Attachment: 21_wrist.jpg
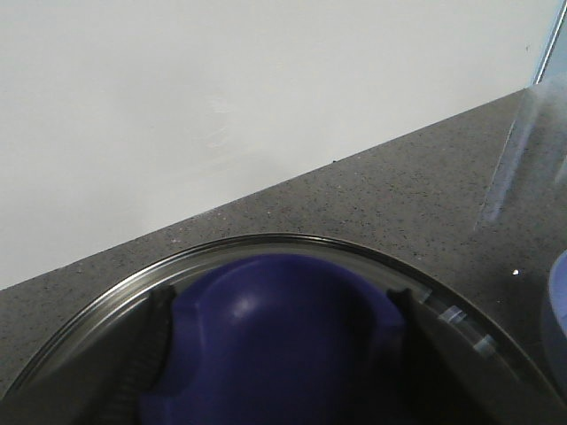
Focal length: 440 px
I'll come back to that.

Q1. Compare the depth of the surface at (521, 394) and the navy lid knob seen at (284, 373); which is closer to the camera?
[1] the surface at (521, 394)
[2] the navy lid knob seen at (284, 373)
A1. 1

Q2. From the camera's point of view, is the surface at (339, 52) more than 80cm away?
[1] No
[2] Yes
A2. 1

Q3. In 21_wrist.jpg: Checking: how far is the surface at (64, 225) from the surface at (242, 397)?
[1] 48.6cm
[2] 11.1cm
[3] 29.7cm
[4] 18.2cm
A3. 3

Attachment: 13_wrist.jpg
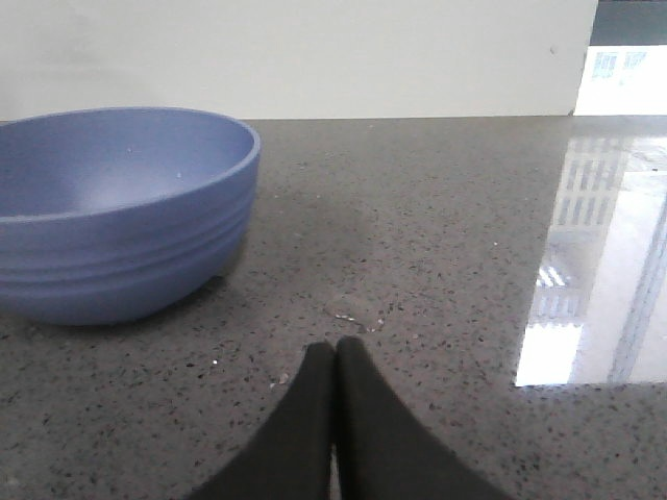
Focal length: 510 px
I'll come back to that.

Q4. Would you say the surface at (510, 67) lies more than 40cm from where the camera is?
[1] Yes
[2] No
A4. 1

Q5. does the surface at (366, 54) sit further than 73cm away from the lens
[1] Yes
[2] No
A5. 2

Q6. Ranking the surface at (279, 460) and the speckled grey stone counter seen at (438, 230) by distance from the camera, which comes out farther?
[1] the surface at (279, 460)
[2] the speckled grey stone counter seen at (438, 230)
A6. 2

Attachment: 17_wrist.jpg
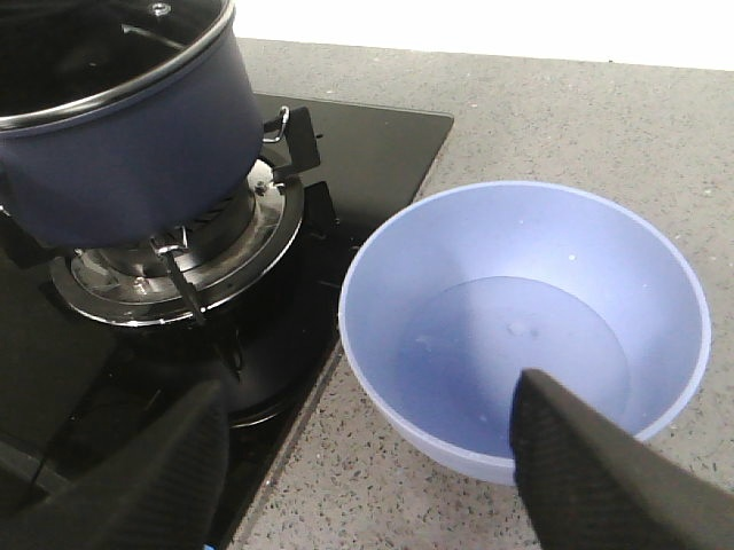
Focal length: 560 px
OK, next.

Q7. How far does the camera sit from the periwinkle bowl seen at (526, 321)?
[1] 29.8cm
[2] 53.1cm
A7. 1

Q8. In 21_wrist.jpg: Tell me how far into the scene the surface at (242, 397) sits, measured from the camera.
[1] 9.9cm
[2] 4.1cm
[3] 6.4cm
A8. 1

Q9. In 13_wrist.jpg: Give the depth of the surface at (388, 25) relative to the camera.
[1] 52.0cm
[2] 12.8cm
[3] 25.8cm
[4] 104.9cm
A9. 1

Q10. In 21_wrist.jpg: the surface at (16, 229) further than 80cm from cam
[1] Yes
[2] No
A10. 2

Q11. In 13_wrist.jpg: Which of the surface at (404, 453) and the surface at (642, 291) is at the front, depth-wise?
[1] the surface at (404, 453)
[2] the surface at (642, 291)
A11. 1

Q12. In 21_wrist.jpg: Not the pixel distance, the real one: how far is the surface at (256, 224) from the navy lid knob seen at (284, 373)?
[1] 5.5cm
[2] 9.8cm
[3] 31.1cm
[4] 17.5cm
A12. 3

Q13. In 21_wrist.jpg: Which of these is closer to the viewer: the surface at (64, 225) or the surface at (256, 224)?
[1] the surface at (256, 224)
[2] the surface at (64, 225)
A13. 2

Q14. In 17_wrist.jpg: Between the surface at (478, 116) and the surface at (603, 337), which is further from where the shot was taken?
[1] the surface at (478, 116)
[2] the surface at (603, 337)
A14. 1

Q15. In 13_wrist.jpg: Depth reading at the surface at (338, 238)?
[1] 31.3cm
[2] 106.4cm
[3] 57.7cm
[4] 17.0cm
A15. 1

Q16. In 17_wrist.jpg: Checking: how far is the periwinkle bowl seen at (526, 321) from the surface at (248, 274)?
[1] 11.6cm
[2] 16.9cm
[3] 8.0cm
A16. 2

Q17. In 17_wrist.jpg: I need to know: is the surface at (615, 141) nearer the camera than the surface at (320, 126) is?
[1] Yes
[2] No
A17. 1

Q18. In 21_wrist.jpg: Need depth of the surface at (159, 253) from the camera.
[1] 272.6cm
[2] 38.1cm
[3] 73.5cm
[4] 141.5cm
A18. 2

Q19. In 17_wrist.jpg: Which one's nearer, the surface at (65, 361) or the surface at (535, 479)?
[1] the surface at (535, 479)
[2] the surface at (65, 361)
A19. 1

